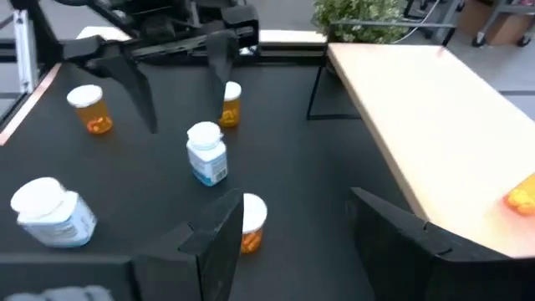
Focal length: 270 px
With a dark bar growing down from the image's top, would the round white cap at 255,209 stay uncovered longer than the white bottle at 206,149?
Yes.

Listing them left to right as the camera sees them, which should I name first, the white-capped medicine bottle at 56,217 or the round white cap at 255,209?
The white-capped medicine bottle.

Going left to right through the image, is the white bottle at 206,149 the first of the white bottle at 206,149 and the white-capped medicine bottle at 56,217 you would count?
No.

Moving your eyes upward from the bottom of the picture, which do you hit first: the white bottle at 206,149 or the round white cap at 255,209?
The round white cap.

